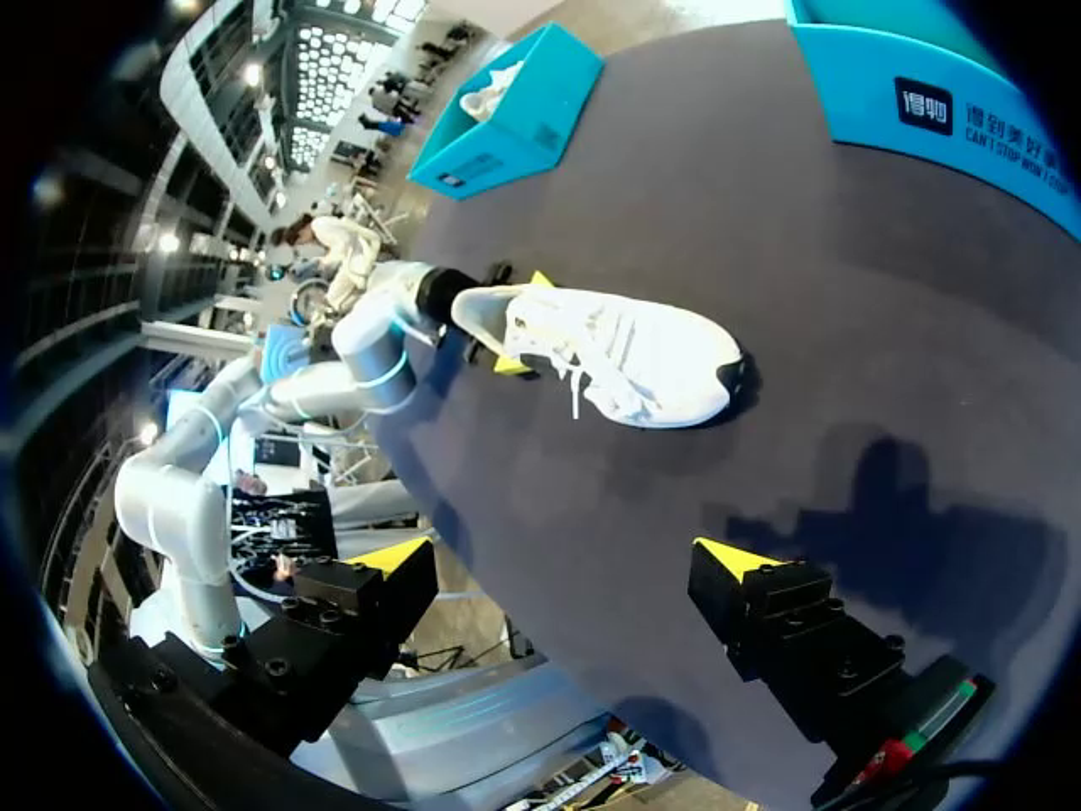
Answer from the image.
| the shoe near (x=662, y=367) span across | 9 cm |
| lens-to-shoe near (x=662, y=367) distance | 25 cm |
